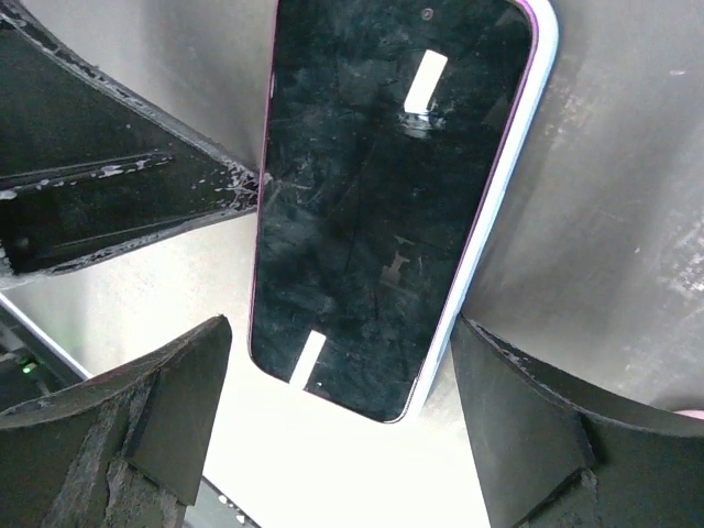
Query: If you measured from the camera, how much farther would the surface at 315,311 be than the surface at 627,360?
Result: 26mm
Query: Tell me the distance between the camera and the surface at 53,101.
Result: 112mm
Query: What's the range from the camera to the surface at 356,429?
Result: 195mm
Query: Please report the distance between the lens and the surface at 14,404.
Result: 302mm
